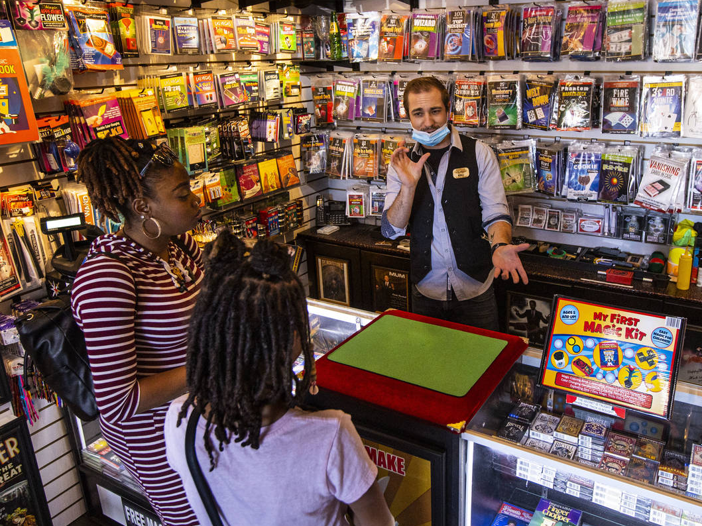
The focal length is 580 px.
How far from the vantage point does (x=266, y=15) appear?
4.19 metres

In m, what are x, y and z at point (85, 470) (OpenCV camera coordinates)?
(-1.40, 1.10, 3.11)

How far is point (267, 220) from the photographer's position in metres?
4.36

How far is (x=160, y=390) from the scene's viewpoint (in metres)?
1.58

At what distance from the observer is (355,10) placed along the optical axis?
179 inches

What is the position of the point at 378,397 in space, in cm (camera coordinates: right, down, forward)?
(8, 39, 170)

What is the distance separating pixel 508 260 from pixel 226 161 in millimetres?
2349

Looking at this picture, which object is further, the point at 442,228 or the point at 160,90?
the point at 160,90

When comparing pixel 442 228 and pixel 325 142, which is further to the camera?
pixel 325 142

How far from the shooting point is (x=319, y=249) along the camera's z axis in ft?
15.6

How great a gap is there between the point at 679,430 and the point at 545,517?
0.47 meters

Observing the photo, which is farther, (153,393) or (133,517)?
(133,517)

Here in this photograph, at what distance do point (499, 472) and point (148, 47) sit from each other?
9.28 feet

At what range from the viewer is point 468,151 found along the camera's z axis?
9.28ft

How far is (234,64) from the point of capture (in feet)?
13.3

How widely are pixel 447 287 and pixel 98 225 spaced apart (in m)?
1.78

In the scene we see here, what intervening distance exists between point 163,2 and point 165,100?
0.66 m

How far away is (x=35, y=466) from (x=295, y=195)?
2.87 m

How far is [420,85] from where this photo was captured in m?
2.74

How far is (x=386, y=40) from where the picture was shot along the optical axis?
4097 millimetres

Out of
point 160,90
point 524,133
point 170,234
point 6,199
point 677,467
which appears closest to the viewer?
point 677,467

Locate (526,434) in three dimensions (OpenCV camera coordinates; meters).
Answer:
(0.49, 0.48, 1.61)

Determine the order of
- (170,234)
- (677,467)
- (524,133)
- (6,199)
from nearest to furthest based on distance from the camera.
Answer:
(677,467)
(170,234)
(6,199)
(524,133)
